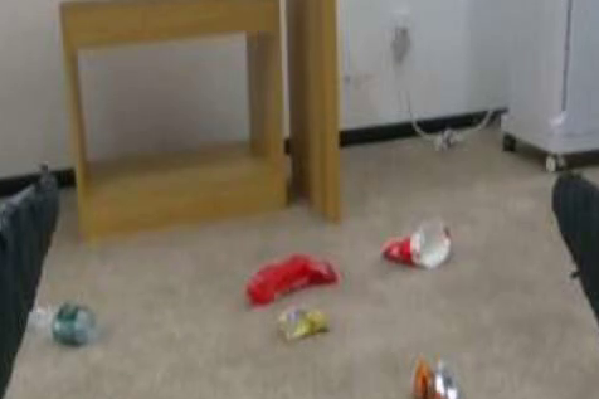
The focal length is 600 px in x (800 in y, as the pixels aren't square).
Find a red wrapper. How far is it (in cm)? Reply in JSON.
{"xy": [298, 272], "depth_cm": 131.4}
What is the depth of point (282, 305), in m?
1.278
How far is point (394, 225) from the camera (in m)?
1.605
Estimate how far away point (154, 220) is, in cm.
169.0
